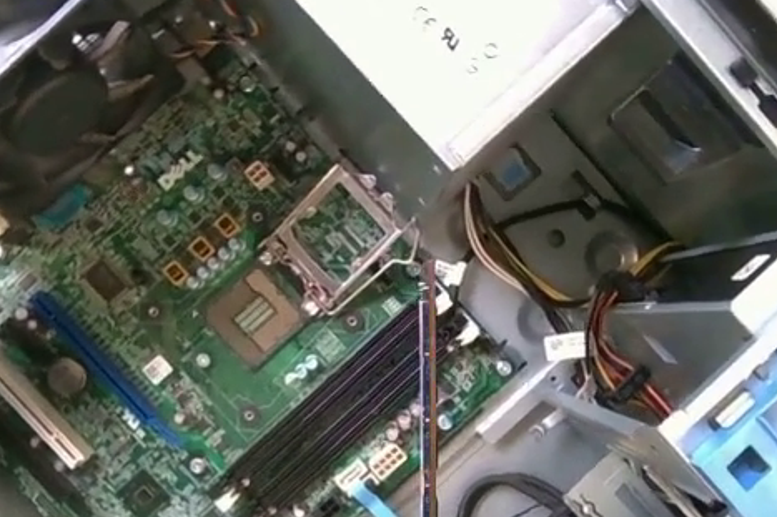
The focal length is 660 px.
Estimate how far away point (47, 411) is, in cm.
34.1
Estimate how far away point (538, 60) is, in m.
0.210
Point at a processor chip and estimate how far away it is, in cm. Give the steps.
Position in the image: (255, 316)
Endpoints: (228, 288), (283, 343)
Size in pixels = √((283 − 228)² + (343 − 288)²) = 78 px
Real size ≈ 4.2 cm
Depth = focal length × real size ÷ size in pixels = 660 × 4.2 ÷ 78 = 35.5 cm
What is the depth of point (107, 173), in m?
0.346
